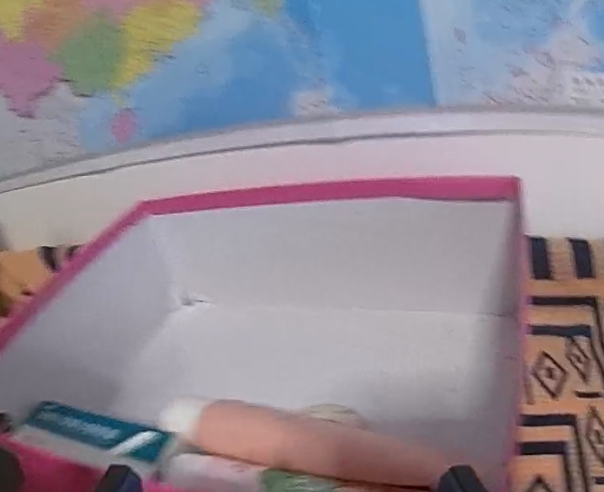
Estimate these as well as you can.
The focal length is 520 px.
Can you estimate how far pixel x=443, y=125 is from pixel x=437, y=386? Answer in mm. 171 mm.
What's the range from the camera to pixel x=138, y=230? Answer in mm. 397 mm.
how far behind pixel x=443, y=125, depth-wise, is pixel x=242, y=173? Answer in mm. 80 mm.
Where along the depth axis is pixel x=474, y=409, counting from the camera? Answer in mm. 277 mm.
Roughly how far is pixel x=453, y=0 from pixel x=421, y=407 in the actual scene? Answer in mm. 254 mm.
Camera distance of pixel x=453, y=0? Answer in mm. 296 mm.
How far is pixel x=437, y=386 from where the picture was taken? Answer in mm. 301 mm.
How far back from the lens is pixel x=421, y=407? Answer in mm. 290 mm.
